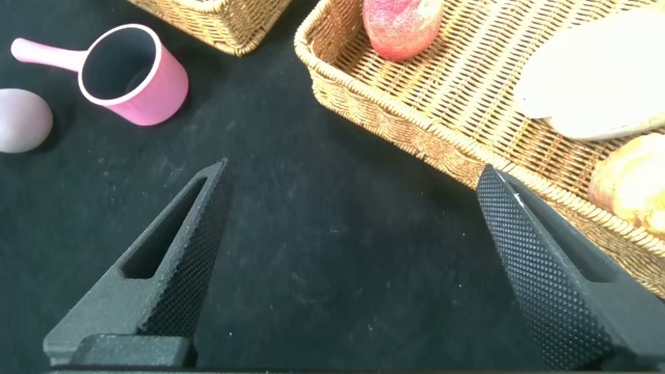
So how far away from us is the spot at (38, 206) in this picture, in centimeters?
About 35.1 cm
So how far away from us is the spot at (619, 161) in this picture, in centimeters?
About 21.2 cm
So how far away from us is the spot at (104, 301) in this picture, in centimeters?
About 7.0 cm
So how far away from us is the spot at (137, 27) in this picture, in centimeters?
About 32.0 cm
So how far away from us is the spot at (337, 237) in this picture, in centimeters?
About 28.9 cm
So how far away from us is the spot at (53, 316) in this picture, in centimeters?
About 31.3 cm
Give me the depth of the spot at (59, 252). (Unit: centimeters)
About 33.2 cm
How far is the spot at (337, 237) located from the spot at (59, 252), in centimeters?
About 27.9 cm
